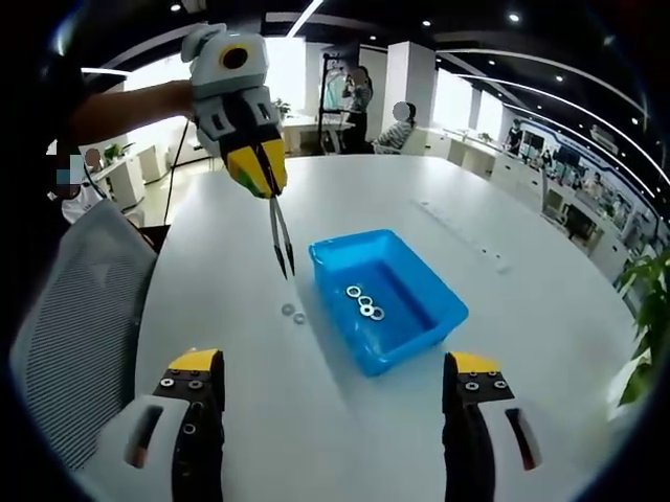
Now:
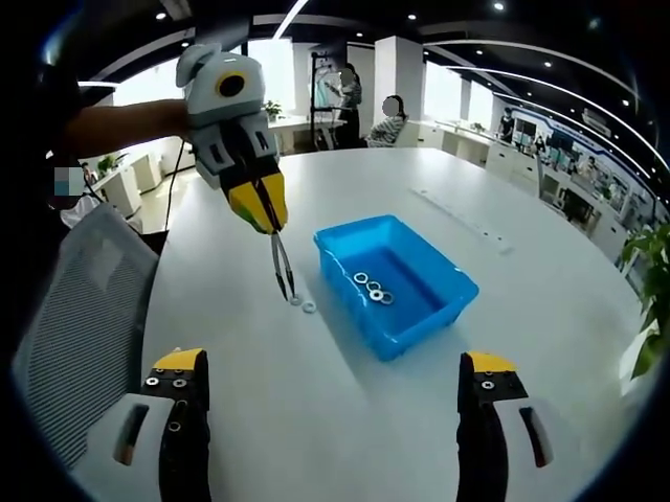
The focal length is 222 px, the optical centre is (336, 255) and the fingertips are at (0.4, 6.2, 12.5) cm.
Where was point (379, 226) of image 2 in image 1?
[376, 240]
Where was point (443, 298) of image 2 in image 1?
[433, 317]
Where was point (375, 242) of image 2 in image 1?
[371, 255]
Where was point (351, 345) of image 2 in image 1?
[338, 359]
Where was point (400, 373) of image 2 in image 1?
[385, 389]
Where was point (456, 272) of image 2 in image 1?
[448, 292]
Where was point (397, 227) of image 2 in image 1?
[393, 242]
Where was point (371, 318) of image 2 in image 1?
[360, 333]
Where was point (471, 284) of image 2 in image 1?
[461, 306]
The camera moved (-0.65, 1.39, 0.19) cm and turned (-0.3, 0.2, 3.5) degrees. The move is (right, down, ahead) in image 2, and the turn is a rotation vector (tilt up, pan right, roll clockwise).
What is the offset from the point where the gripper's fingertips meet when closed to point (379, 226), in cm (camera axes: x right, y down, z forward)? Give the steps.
In image 1: (376, 240)
Lens distortion: small
Corrected for the turn = (376, 240) rotated by (0.3, -0.2, -3.5) degrees = (374, 236)
Shift in y = 236 - 226 = 10 px
Pixels from centre = 236 - 255 = -19 px
Depth = (focal length * move down - pixels from centre * move ahead) / shift = (222 * 1.39 - (-19) * 0.19) / 10 = (308.58 - (-3.61)) / 10 = 312.19 / 10 = 31.2 cm
Right of the camera ≈ 6.2 cm
Down from the camera ≈ -4.2 cm
Offset = (right, down, depth) - fingertips = (6.2, -4.2, 31.2) - (0.4, 6.2, 12.5) = (5.8, -10.4, 18.7) cm
If I closed now, would that point be between the fingertips? no
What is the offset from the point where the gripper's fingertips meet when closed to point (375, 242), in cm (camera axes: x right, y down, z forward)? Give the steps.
In image 1: (371, 255)
Lens distortion: small
Corrected for the turn = (371, 255) rotated by (0.3, -0.2, -3.5) degrees = (370, 252)
Shift in y = 252 - 242 = 10 px
Pixels from centre = 252 - 255 = -3 px
Depth = (focal length * move down - pixels from centre * move ahead) / shift = (222 * 1.39 - (-3) * 0.19) / 10 = (308.58 - (-0.57)) / 10 = 309.15 / 10 = 30.9 cm
Right of the camera = (x - centre x) * depth / focal length = (375 - 336) * 30.9 / 222 = 5.4 cm
Down from the camera = (y - centre y) * depth / focal length = (242 - 255) * 30.9 / 222 = -1.8 cm
Offset = (right, down, depth) - fingertips = (5.4, -1.8, 30.9) - (0.4, 6.2, 12.5) = (5.0, -8.0, 18.4) cm
If I closed now, would that point be between the fingertips? no
